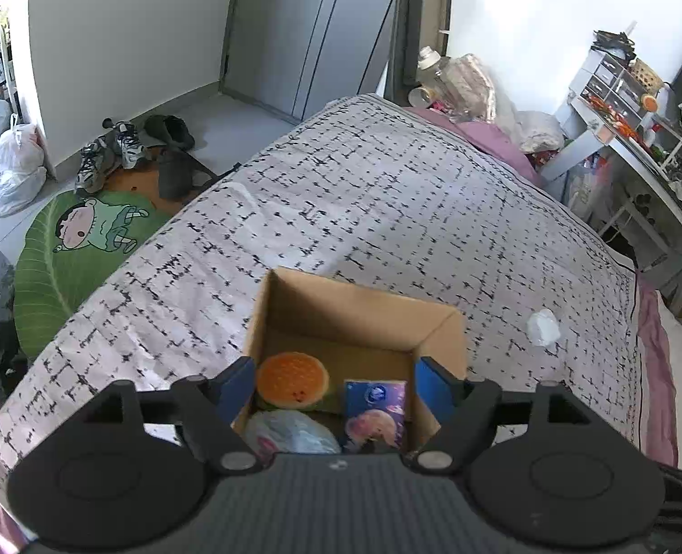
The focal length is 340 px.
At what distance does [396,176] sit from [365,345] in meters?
0.302

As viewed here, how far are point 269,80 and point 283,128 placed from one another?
248mm

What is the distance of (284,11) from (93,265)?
1190mm

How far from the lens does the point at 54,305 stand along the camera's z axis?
647 mm

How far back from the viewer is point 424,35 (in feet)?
2.279

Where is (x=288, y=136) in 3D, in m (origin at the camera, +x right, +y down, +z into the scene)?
(-0.083, -0.223, 0.498)

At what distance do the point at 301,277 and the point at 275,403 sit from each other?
0.319 ft

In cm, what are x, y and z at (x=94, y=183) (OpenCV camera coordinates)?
(-80.7, -31.1, 85.2)

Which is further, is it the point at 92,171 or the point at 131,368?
the point at 92,171

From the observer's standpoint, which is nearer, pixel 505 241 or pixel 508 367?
pixel 508 367

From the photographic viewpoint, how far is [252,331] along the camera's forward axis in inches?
8.08

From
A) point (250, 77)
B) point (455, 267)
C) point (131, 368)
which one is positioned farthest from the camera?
point (250, 77)

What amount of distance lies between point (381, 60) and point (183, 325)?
1.184 meters

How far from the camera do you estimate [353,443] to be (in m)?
0.248

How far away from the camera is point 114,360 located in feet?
0.785

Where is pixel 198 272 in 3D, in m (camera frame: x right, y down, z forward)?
(-0.143, -0.004, 0.317)

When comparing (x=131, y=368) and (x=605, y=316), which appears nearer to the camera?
(x=131, y=368)

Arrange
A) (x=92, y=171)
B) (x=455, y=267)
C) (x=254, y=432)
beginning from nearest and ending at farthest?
(x=254, y=432) < (x=455, y=267) < (x=92, y=171)

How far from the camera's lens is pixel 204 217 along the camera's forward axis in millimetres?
352

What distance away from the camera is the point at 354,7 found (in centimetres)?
94.4

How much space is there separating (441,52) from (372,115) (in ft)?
2.078

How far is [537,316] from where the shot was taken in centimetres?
36.1

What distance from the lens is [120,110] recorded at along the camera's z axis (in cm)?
97.8
